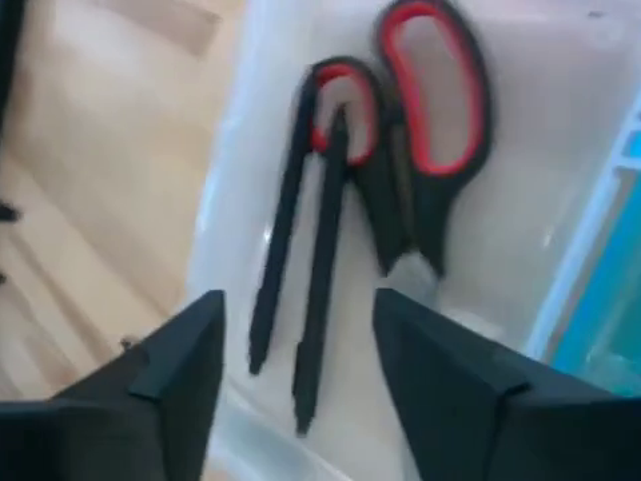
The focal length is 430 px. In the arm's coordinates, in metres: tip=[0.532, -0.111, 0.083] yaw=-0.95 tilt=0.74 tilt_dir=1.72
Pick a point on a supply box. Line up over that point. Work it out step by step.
Supply box: at (590, 201)
Spot straight below the gripper: (409, 284)
Offset right in the image ≈ 0.054 m
Offset up in the image ≈ 0.030 m
Image right, in the arm's axes = (cos(yaw), sin(yaw)) = (cos(-0.95), sin(-0.95)) = (0.582, -0.813)
Image up, in the arm's axes = (-sin(yaw), cos(yaw)) = (0.813, 0.582)
Move = offset right * image right + offset up * image up = 0.054 * (0.582, -0.813) + 0.030 * (0.813, 0.582) = (0.056, -0.026) m
Goal = tip + move = (0.532, -0.111) + (0.056, -0.026) = (0.588, -0.137) m
Distance to move = sqrt(0.056^2 + (-0.026)^2) = 0.062 m
Lined up before the move (within 0.02 m)? 0.062 >= 0.02, so no
